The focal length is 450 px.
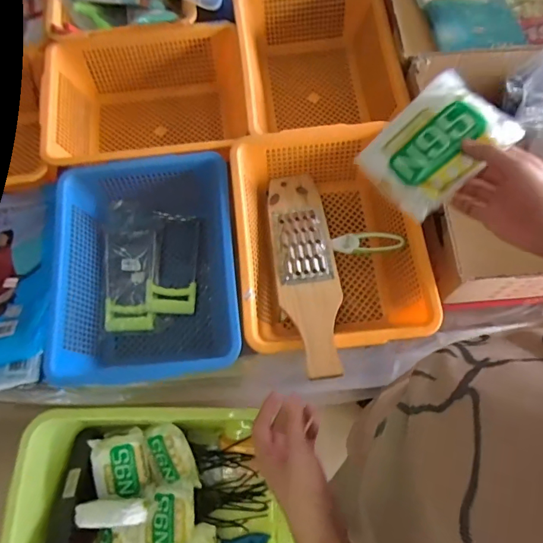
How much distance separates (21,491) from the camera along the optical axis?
35.70 inches

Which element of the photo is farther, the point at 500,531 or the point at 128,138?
the point at 128,138

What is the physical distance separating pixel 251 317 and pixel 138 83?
592 mm

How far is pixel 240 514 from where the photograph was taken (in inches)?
41.65

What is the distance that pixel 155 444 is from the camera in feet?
3.176

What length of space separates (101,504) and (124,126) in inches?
30.41

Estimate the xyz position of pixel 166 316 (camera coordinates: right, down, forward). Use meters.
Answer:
(-0.186, 0.080, 0.801)

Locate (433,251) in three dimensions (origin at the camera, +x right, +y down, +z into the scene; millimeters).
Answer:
(249, -31, 699)

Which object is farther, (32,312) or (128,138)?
(128,138)

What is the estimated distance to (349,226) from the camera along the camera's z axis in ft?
2.838

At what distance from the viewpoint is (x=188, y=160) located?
0.785 m

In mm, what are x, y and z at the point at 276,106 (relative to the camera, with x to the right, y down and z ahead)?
(11, -348, 958)

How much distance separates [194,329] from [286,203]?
0.274 metres

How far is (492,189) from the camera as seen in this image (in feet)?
1.792

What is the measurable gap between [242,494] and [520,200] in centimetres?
89.7

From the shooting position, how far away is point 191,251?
0.838 m

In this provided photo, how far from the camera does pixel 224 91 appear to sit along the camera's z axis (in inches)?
38.63

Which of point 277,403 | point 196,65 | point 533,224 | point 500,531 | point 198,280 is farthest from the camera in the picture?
point 196,65

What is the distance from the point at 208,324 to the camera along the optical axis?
80.3cm

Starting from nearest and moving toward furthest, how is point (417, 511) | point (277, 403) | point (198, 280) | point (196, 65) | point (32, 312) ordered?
point (417, 511), point (277, 403), point (32, 312), point (198, 280), point (196, 65)

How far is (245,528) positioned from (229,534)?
0.038m

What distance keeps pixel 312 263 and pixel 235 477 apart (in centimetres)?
62.3

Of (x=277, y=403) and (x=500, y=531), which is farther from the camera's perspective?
(x=277, y=403)
